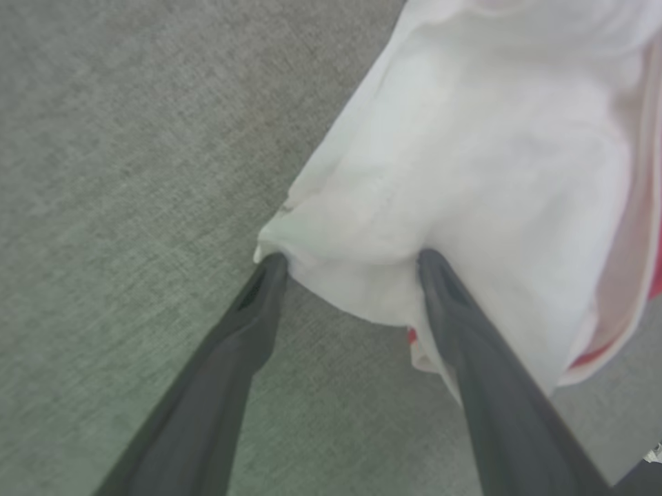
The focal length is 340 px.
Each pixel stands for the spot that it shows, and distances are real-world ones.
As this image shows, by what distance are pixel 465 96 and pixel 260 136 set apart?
0.06m

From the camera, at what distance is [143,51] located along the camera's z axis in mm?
90

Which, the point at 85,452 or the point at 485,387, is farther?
the point at 85,452

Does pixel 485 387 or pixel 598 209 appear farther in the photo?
pixel 598 209

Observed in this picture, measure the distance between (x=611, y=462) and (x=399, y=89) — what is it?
0.16 metres

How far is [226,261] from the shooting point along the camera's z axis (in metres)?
0.09

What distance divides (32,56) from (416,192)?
107 mm

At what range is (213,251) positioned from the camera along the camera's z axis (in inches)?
3.69

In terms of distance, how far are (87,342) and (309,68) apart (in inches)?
3.70

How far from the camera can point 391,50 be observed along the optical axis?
0.09m

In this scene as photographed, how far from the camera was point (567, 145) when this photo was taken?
0.314 ft

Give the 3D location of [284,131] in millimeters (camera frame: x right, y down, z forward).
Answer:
(-12, -32, 92)

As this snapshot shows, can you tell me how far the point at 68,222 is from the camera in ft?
0.30

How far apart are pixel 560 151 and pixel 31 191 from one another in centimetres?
14.8

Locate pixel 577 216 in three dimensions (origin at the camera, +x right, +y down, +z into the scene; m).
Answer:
(0.077, -0.010, 0.096)

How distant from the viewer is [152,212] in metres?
0.09

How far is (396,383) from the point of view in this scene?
0.10 m

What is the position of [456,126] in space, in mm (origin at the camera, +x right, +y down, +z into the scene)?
(37, -36, 94)

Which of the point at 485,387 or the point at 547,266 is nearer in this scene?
the point at 485,387

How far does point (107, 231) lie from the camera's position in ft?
0.30
